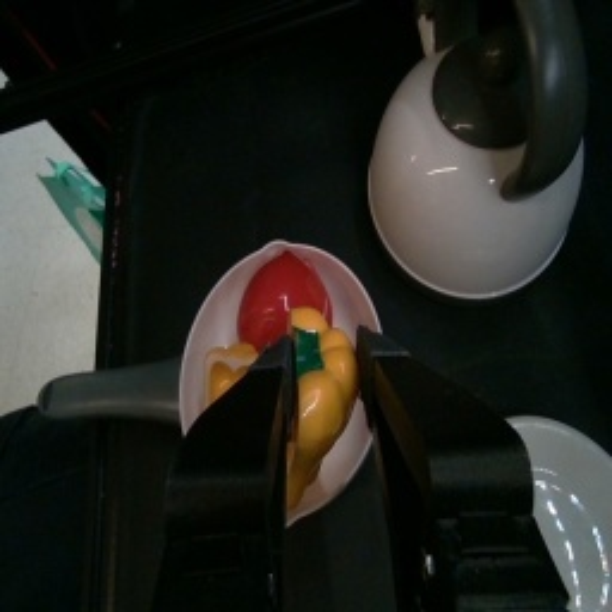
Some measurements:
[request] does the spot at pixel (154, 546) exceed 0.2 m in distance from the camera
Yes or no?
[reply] yes
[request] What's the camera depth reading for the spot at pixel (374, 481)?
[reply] 0.277 m
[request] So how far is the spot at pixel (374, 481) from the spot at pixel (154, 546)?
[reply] 0.174 m
